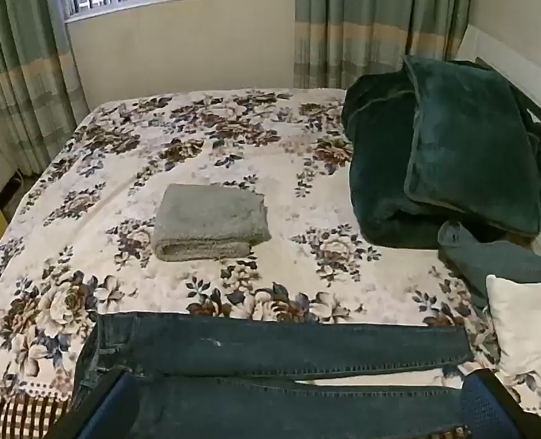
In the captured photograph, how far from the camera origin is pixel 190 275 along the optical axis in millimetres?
986

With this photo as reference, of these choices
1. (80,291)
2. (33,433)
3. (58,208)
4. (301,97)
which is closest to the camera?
(33,433)

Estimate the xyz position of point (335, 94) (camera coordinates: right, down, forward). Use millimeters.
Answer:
(307, -616, 1779)

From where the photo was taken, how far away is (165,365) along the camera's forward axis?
77.7 centimetres

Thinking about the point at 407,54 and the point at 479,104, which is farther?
the point at 407,54

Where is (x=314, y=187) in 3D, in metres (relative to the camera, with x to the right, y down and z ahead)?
(0.143, -0.105, 1.247)

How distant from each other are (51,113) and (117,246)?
152.6 centimetres

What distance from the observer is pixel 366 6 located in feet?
5.38

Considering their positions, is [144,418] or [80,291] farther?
[80,291]

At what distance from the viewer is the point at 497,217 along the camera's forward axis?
0.85 metres

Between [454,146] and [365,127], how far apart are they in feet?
1.06

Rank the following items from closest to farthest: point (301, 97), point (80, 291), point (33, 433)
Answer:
point (33, 433)
point (80, 291)
point (301, 97)

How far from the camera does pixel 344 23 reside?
1.74 metres

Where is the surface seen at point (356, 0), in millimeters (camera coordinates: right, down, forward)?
(399, -1097, 1639)

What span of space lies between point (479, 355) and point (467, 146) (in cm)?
53.6

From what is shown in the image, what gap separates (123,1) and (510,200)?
87.21 inches

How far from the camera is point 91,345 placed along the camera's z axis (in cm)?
81.0

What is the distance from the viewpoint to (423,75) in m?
1.10

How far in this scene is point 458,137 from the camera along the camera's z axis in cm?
90.9

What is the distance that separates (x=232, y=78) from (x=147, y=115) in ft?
1.84

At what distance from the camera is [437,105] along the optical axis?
99.6cm

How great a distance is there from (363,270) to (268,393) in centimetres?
42.6
